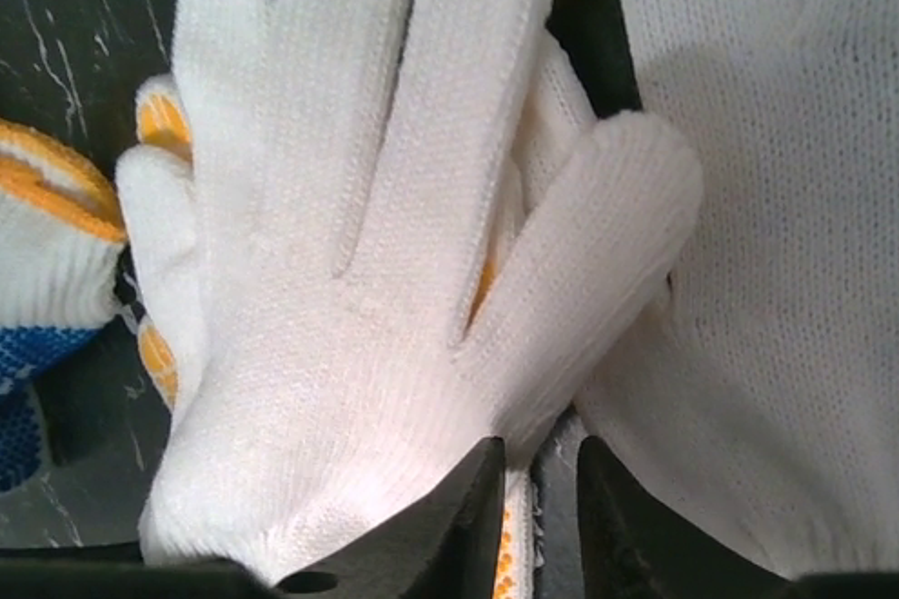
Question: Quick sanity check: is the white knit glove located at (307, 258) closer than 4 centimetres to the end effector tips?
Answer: nope

